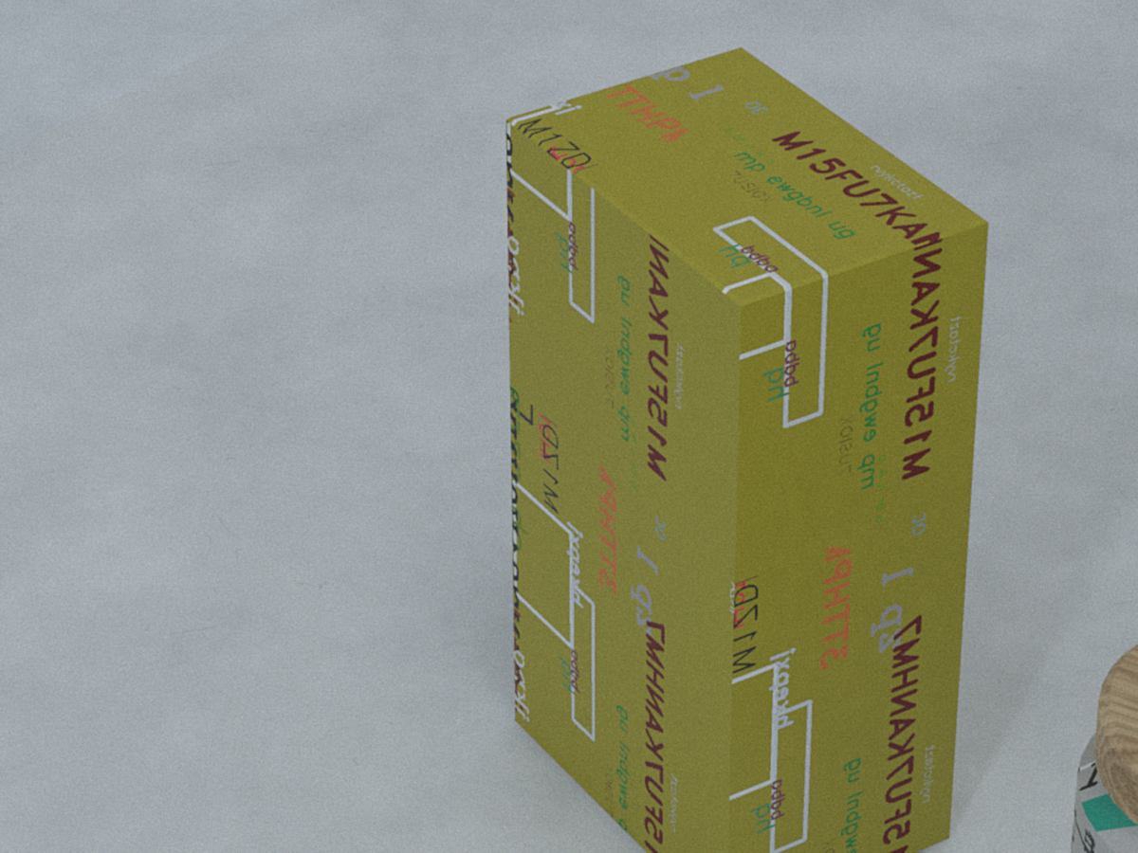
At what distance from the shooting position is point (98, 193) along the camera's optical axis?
44.97 inches

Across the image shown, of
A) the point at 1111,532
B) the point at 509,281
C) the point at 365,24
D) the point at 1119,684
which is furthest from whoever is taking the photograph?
the point at 365,24

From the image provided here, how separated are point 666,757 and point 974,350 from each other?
0.120 meters

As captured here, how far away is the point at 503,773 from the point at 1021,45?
397 millimetres

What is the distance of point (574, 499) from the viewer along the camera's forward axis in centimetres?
86.5

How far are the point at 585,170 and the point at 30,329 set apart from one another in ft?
0.997

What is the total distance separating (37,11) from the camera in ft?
8.449

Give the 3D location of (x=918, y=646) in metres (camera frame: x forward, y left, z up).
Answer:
(0.853, -0.077, -0.049)

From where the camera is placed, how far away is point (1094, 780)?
73.5cm

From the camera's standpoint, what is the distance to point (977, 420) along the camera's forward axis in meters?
1.039

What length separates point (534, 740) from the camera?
0.924m

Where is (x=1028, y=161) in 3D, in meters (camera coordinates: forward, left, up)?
(1.156, -0.137, 0.079)

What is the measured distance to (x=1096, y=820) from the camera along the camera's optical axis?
0.728 meters

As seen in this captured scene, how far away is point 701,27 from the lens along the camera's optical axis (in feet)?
4.028

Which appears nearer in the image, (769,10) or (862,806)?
(862,806)

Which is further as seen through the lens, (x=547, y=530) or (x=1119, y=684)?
(x=547, y=530)

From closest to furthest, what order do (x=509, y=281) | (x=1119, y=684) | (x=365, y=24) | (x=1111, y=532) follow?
1. (x=1119, y=684)
2. (x=509, y=281)
3. (x=1111, y=532)
4. (x=365, y=24)

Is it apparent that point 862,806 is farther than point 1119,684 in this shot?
Yes

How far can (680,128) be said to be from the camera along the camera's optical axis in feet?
2.734

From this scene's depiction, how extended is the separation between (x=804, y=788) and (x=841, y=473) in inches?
3.22

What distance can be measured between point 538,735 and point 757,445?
0.491 ft

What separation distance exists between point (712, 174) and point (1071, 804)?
187 millimetres

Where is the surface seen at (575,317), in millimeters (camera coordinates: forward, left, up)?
(838, -1, 23)
